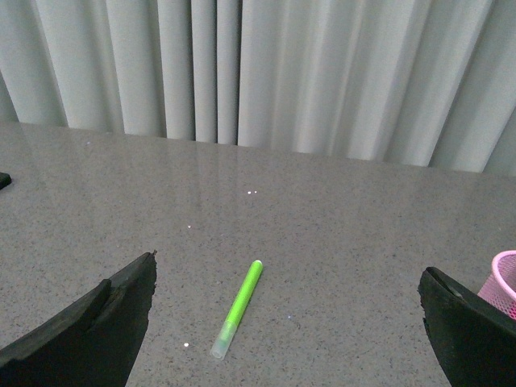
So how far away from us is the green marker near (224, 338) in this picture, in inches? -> 12.8
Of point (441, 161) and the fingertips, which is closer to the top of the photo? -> point (441, 161)
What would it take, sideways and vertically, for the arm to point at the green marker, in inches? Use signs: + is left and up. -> (+1.7, -8.5)
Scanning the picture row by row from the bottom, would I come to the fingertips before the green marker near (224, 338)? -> no
